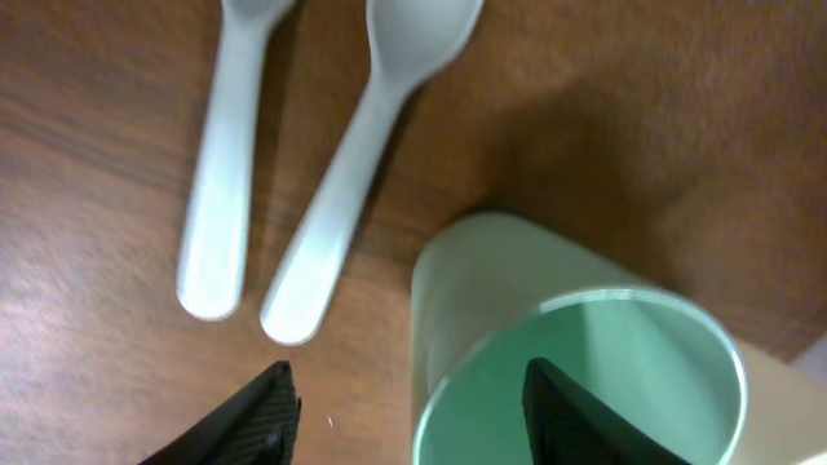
Operator: If this were one lens of a stereo pair, which would show the smaller disparity between left and right images: the pale green cup near (521,297) or the pale utensil near (420,30)?
Robot: the pale utensil
Operator: If the gripper ignored the item closer to the image's bottom edge, which of the pale utensil near (420,30) or the pale green cup near (521,297) would it pick?
Robot: the pale utensil
Operator: Would the camera flash's light be stronger by the time it reached the pale utensil near (420,30) than at the pale green cup near (521,297)?
Robot: no
